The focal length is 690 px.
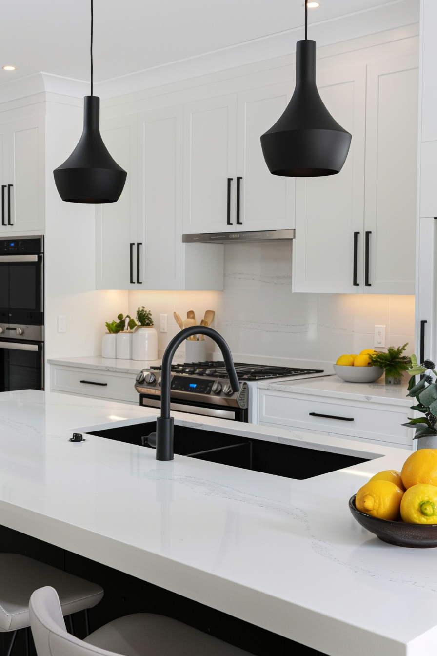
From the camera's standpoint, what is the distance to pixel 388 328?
146 inches

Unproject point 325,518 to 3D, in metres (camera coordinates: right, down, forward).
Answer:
(0.22, 0.39, 1.44)

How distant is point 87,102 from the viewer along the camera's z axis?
2.39 m

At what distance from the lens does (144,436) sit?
8.38ft

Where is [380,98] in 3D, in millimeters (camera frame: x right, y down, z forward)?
(774, -1095, 3297)

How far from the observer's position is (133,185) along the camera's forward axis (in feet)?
14.8

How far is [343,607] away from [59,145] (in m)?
4.12

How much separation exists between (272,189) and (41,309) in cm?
179

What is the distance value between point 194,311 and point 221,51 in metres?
1.68

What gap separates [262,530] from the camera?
1.35 m

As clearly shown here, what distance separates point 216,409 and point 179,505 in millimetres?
2145

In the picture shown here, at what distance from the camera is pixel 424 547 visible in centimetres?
124

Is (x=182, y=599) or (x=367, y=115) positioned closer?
(x=182, y=599)

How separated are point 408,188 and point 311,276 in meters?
0.67

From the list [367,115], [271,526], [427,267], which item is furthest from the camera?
[367,115]

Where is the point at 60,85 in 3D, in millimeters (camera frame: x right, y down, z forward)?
(-1020, -1569, 4469)

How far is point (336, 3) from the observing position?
311cm

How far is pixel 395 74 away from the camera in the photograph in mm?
3240

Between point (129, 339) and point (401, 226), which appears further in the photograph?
point (129, 339)

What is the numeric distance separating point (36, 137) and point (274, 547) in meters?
3.93

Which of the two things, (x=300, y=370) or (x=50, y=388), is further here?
(x=50, y=388)

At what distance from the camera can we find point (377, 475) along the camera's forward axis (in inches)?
52.7

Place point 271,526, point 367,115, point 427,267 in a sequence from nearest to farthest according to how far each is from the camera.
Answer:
point 271,526, point 427,267, point 367,115
